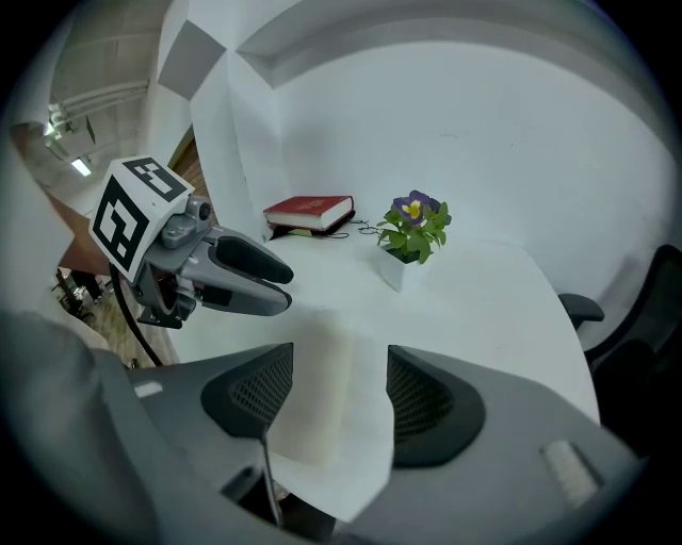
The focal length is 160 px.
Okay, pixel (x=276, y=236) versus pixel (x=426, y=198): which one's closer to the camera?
pixel (x=426, y=198)
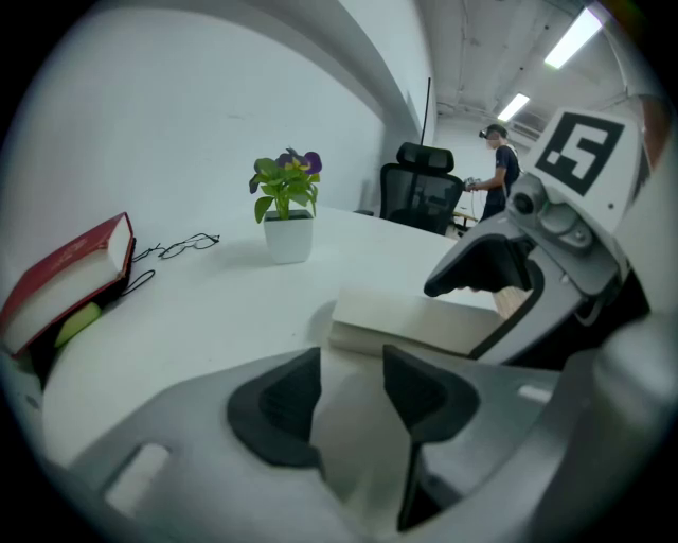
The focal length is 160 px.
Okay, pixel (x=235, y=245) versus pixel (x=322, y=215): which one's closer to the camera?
pixel (x=235, y=245)
